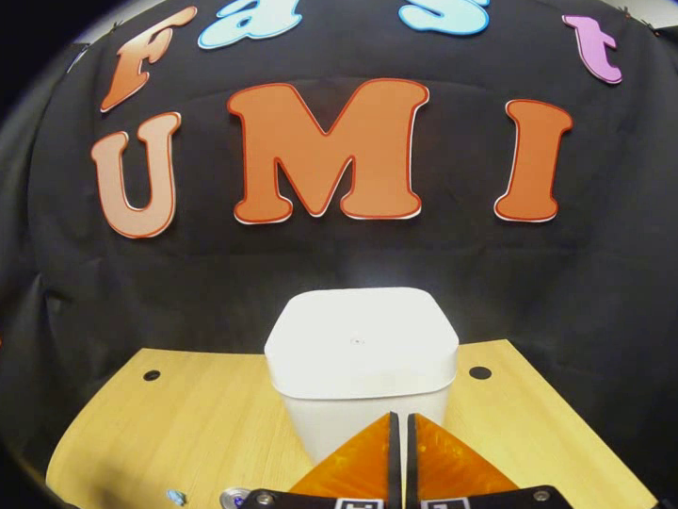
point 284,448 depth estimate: 41.0 cm
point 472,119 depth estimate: 46.1 cm
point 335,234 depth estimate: 57.3 cm
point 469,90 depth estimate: 43.7 cm
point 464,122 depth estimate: 46.5 cm
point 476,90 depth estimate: 43.6 cm
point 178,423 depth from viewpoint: 46.4 cm
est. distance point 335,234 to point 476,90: 41.1 cm
